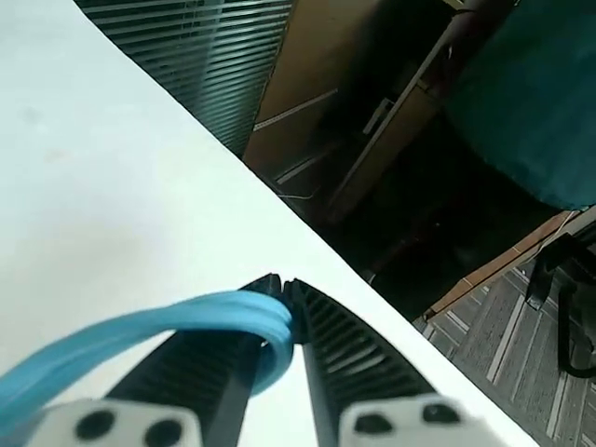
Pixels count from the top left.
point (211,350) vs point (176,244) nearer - point (211,350)
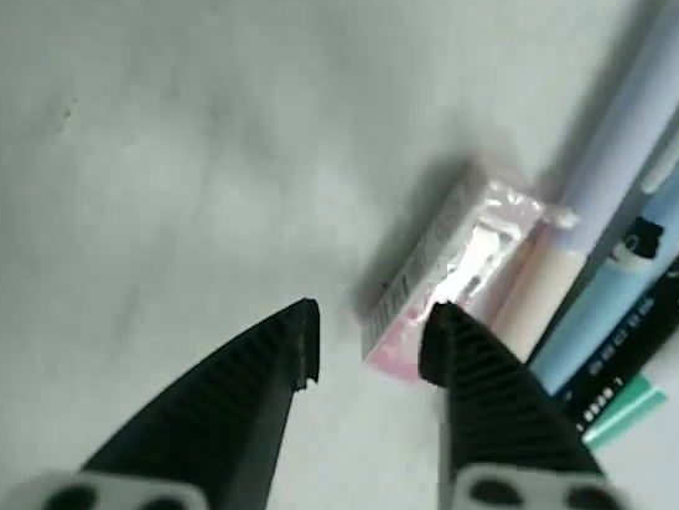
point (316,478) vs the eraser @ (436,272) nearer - the eraser @ (436,272)
